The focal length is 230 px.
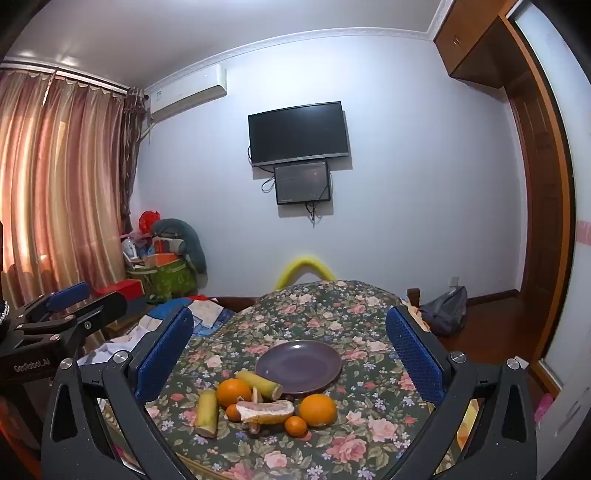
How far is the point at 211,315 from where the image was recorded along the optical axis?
3.738 ft

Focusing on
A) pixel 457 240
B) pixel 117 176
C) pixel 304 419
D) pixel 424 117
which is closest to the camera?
pixel 304 419

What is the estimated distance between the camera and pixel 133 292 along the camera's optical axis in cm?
107.1

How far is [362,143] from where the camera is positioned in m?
1.518

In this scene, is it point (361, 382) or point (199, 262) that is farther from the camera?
point (199, 262)

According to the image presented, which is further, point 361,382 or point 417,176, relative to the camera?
point 417,176

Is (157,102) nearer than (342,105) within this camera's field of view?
No

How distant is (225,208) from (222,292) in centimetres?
75.1

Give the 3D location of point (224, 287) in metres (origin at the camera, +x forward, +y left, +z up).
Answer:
(1.946, 0.566, -0.376)

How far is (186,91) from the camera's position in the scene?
157.5 cm

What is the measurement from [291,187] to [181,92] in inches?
55.49

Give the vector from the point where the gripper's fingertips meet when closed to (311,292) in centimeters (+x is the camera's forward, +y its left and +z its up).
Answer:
(74.7, -8.6, -14.6)

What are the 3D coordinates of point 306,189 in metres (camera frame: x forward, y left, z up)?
(1.590, -0.124, 0.397)

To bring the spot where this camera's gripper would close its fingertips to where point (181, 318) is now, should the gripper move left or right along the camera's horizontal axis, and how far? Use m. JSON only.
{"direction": "left", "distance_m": 0.052}

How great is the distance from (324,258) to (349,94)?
132.4 centimetres

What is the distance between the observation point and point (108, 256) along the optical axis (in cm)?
145.2

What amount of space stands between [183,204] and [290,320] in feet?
5.361

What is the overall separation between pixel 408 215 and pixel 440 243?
367 mm

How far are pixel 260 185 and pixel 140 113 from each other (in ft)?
5.420

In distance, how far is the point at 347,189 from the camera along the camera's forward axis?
1.604 m

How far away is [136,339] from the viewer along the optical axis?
77.8cm

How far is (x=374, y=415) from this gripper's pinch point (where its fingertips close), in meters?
0.351

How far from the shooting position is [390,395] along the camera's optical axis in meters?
0.349

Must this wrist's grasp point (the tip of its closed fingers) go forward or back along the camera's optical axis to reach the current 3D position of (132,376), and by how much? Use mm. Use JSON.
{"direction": "back", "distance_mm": 72}

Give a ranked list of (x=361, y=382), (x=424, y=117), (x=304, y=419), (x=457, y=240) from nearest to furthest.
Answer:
(x=304, y=419)
(x=361, y=382)
(x=424, y=117)
(x=457, y=240)

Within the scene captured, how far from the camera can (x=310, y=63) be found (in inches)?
57.58

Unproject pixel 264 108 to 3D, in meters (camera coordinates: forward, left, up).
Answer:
(1.617, 0.197, 1.113)
